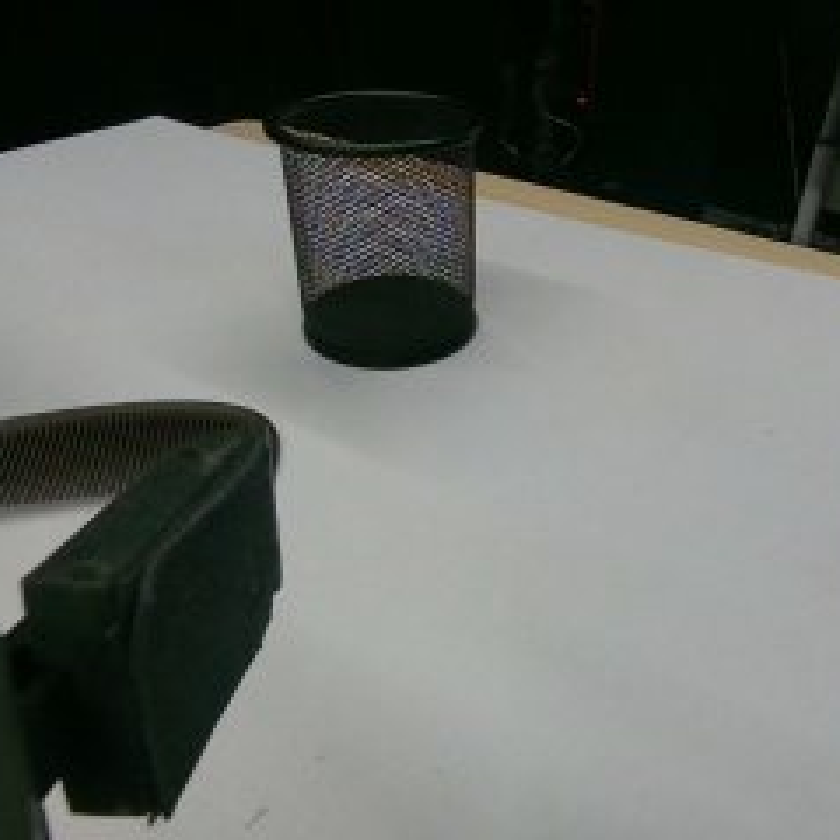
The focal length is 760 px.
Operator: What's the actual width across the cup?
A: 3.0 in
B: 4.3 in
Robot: A
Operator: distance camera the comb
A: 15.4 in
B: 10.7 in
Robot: B
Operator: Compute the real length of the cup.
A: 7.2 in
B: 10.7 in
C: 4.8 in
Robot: C
